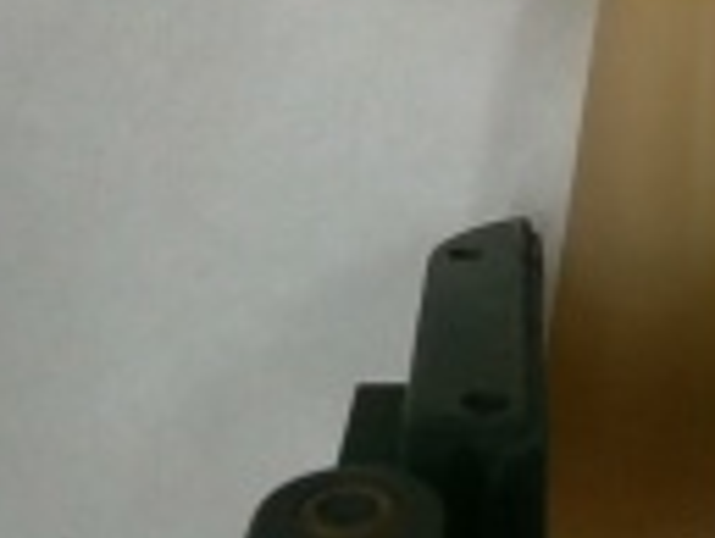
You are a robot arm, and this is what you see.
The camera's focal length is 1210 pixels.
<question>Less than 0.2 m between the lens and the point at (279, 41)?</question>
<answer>yes</answer>
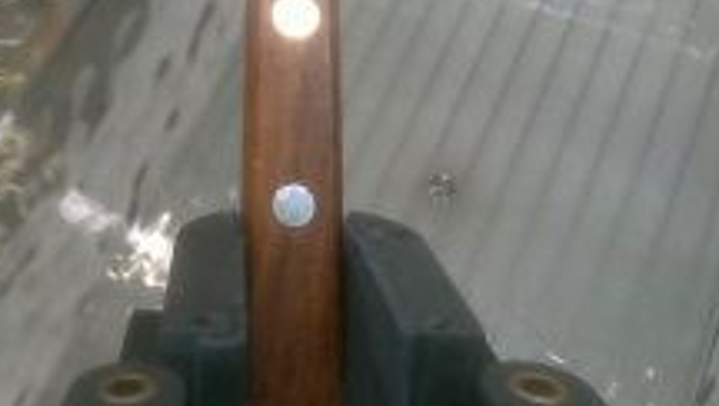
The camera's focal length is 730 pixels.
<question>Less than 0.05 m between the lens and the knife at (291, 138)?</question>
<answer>no</answer>
